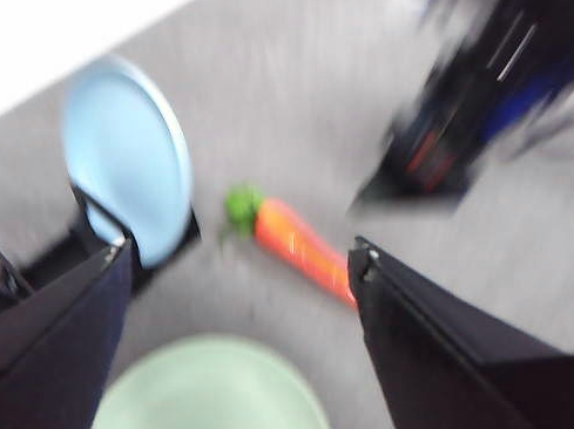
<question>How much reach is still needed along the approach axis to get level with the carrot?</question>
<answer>0.340 meters</answer>
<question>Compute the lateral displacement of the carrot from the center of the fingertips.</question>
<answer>Right 0.061 meters</answer>
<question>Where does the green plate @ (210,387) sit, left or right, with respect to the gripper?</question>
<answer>Left</answer>
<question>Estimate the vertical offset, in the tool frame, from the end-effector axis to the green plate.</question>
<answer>Down 0.284 meters</answer>
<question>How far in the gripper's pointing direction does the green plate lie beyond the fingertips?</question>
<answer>0.246 meters</answer>
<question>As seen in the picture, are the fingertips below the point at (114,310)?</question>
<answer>No</answer>
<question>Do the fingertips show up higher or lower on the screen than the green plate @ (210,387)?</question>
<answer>Higher</answer>
